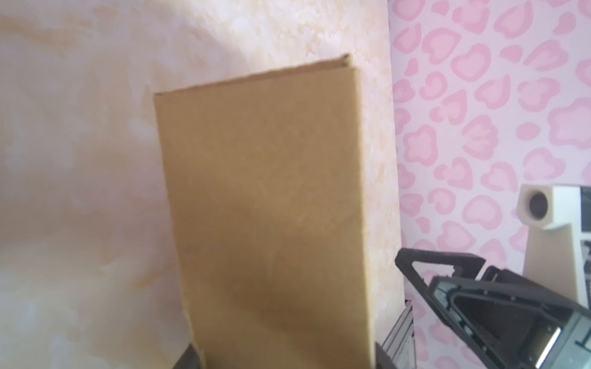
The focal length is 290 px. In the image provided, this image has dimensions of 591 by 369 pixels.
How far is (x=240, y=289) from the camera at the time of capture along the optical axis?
76mm

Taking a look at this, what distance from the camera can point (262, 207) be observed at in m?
0.07

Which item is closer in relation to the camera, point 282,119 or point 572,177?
point 282,119

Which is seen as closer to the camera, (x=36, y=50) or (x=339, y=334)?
(x=339, y=334)

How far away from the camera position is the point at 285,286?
0.242 ft

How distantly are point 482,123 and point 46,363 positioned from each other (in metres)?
0.76

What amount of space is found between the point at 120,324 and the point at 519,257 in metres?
0.73

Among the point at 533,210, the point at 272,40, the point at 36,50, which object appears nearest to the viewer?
the point at 36,50

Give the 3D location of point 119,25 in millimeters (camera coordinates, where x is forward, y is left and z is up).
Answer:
(169, 103, 87)

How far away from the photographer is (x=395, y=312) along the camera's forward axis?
608 millimetres

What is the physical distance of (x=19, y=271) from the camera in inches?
4.89

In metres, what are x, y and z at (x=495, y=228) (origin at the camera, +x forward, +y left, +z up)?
(0.642, -0.425, -0.088)

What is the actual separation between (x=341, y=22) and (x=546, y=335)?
421mm

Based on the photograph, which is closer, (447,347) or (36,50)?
(36,50)

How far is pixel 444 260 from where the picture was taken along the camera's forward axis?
267 millimetres

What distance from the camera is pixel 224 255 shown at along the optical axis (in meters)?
0.07

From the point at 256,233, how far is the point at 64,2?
0.537 ft

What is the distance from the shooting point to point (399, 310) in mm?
632

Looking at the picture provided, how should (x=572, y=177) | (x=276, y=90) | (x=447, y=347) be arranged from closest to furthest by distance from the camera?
(x=276, y=90) < (x=572, y=177) < (x=447, y=347)

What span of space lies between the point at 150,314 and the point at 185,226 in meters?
0.13

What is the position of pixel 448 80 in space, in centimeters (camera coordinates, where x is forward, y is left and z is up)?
(67.5, -34.0, 21.8)

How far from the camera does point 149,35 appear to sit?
0.606ft

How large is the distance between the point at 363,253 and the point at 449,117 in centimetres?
70.8
